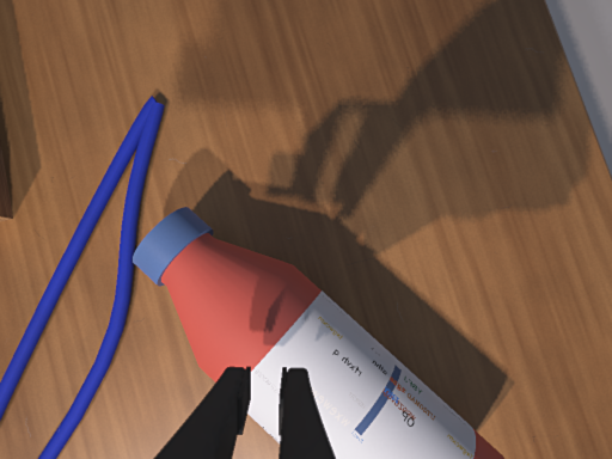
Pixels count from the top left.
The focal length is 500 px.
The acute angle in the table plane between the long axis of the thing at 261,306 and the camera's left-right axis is 42 deg.
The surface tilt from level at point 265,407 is 37 deg.
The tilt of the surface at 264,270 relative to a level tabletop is 54 deg.
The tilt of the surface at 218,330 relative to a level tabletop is 28 deg.
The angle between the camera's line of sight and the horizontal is 84 deg.
